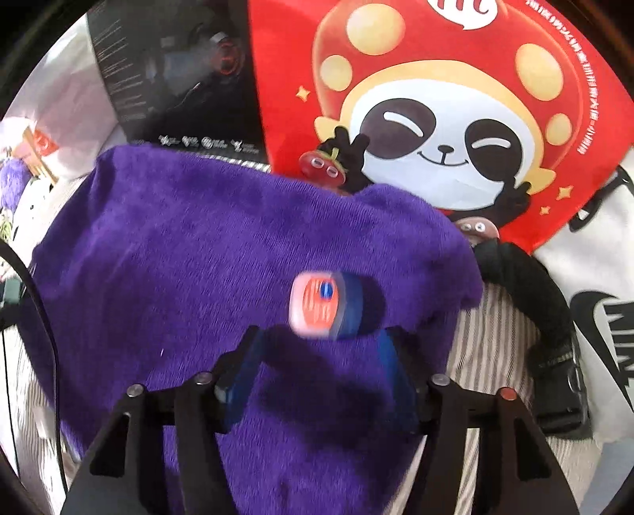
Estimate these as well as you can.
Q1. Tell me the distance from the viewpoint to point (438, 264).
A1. 11.3 cm

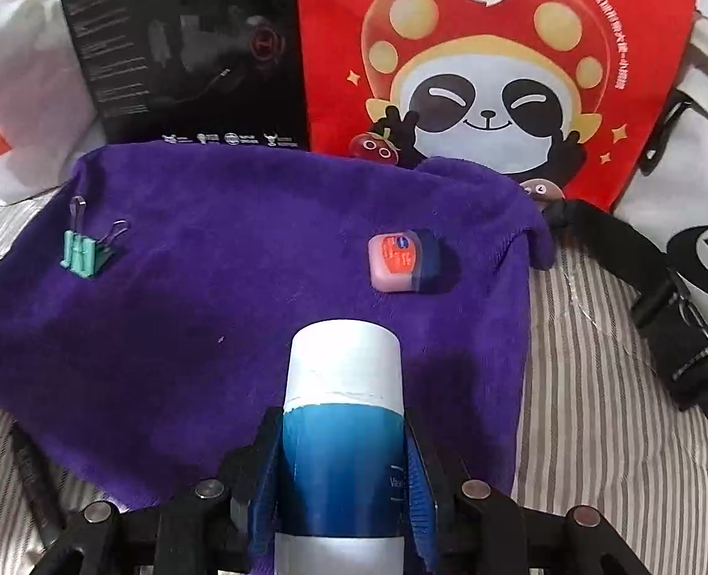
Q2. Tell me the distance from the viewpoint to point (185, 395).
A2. 16.2 cm

